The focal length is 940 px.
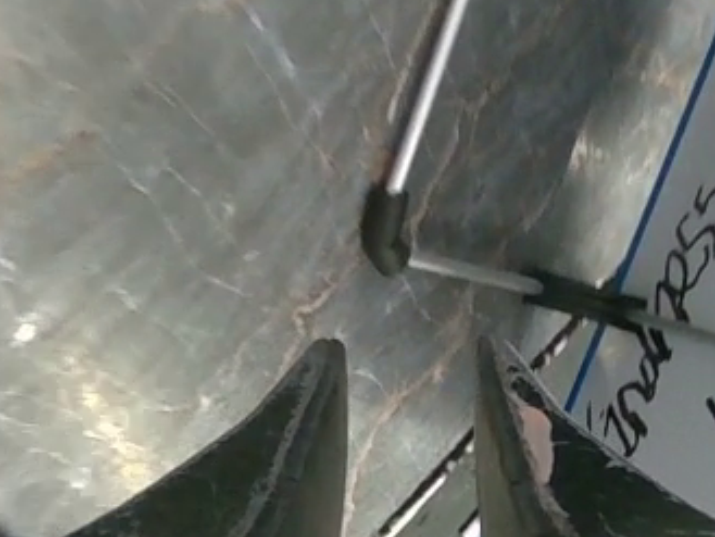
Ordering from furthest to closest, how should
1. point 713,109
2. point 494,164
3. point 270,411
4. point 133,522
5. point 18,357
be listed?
point 713,109
point 494,164
point 18,357
point 270,411
point 133,522

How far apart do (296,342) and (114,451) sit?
0.187ft

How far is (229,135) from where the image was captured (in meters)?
0.210

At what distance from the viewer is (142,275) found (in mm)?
207

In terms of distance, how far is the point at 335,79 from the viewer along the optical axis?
0.229 metres

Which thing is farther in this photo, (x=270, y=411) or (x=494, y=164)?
(x=494, y=164)

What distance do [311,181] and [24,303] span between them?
7.8 cm

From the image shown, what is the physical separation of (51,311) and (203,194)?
0.042m

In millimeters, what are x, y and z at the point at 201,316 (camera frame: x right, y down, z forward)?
(-37, 11, 225)

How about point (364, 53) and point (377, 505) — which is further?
point (377, 505)

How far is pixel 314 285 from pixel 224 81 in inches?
2.72

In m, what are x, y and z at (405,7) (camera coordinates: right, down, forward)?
(0.012, -0.067, 0.239)

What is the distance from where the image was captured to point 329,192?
243mm

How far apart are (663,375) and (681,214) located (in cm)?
5.9

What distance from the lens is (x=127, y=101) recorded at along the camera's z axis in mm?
188

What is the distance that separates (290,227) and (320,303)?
0.030 m

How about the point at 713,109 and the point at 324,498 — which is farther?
the point at 713,109

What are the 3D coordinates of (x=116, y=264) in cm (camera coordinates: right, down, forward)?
(-5.0, -0.1, 20.1)

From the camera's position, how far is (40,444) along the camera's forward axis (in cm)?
20.4

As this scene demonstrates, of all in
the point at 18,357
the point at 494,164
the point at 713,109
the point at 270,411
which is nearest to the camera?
the point at 270,411

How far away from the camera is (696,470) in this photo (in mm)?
261

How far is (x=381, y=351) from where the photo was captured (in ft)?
0.950

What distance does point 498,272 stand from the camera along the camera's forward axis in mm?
317
